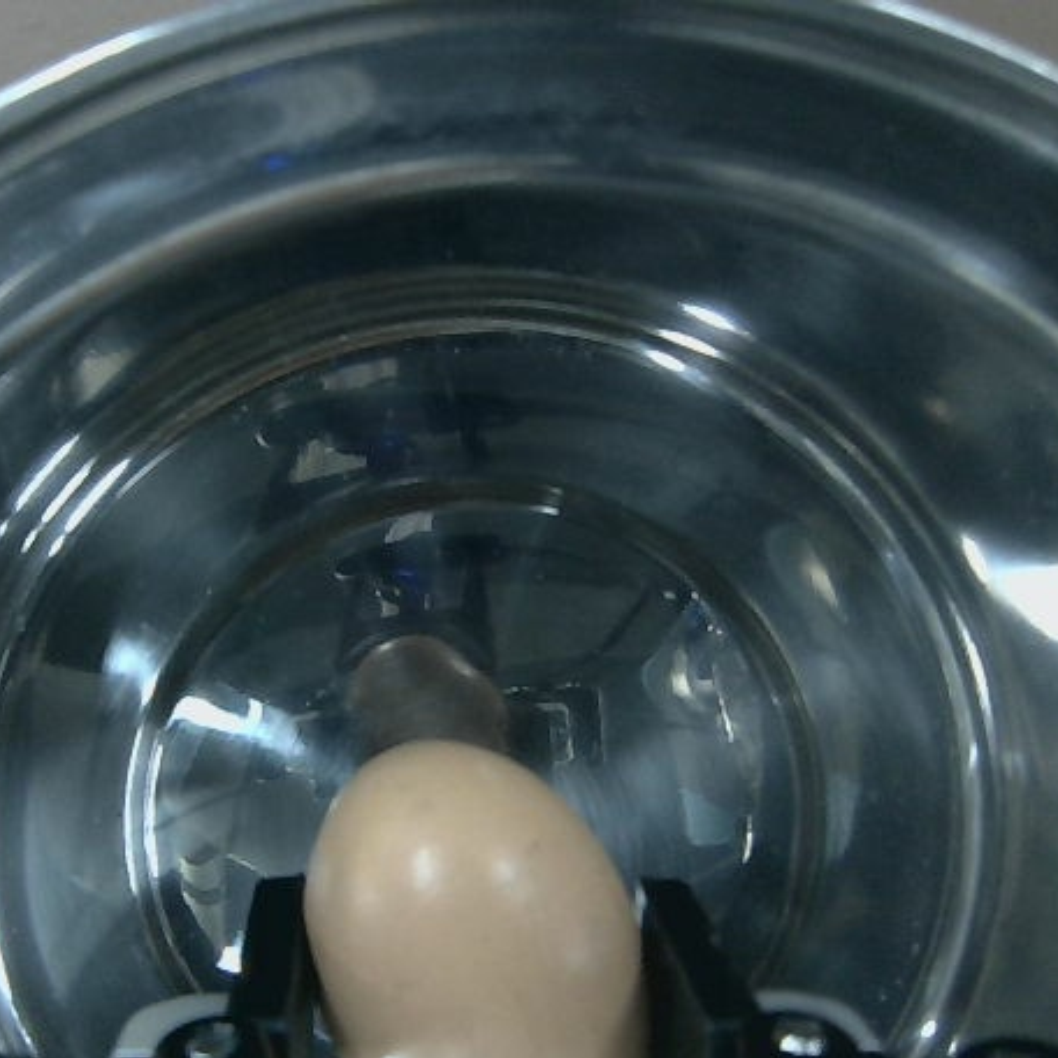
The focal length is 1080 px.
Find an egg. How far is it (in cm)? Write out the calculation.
Pixel: (469, 917)
Endpoints: (307, 926), (636, 926)
Apparent size = 636 - 307 = 329 px
Physical size ≈ 4.1 cm
Depth = focal length × physical size / apparent size = 1080 × 4.1 / 329 = 13.5 cm
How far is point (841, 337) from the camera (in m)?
0.15
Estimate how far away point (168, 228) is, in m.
0.13
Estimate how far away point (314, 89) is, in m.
0.12
